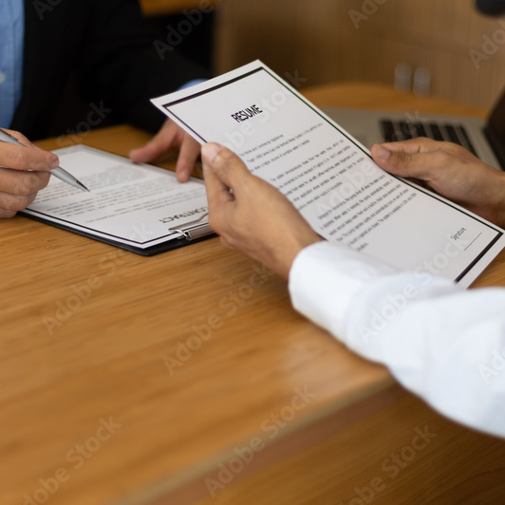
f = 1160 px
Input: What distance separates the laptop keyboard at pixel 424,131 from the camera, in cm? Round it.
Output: ~139 cm.
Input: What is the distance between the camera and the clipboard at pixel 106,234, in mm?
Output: ~1030 mm.
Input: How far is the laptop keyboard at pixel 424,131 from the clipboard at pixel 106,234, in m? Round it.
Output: ~0.50 m.
